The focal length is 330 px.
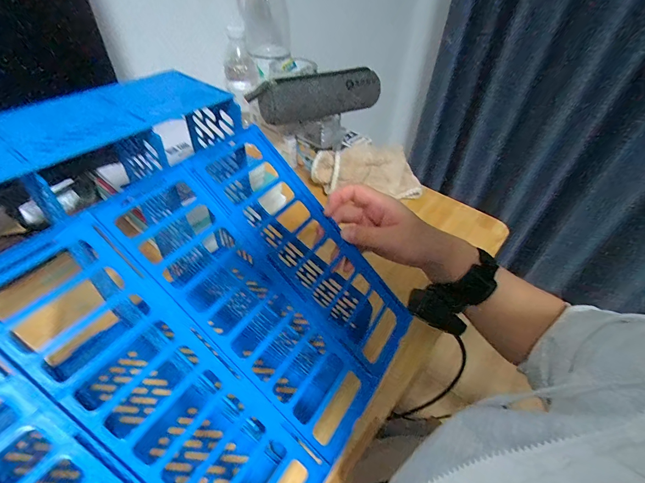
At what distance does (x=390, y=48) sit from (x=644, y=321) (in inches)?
53.48

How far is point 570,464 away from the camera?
0.159 meters

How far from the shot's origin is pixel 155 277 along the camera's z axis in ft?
0.750

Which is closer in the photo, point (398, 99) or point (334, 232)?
point (334, 232)

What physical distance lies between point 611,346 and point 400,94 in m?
1.514

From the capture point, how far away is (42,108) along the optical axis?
0.260 m

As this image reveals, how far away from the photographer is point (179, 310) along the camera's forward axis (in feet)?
0.758

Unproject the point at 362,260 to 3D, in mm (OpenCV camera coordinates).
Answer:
(41, 19, 336)

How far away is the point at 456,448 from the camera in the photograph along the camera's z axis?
0.248 meters

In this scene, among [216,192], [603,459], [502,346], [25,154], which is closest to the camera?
[603,459]

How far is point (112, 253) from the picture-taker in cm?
21.9

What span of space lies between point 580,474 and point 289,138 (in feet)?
1.934

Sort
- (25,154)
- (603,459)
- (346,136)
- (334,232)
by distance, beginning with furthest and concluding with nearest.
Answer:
(346,136) > (334,232) > (25,154) > (603,459)

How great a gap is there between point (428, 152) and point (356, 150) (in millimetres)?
496

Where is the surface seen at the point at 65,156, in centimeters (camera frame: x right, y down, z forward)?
(-17.0, -5.6, 22.0)

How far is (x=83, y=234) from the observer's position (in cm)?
21.3

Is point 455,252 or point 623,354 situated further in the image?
point 455,252

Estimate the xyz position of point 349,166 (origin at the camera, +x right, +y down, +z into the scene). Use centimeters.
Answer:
(4.6, -12.9, 57.1)

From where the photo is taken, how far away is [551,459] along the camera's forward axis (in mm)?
167

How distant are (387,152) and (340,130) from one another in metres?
0.105

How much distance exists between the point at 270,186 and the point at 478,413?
10.26 inches

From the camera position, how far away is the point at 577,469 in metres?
0.155

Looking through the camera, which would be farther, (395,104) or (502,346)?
(395,104)
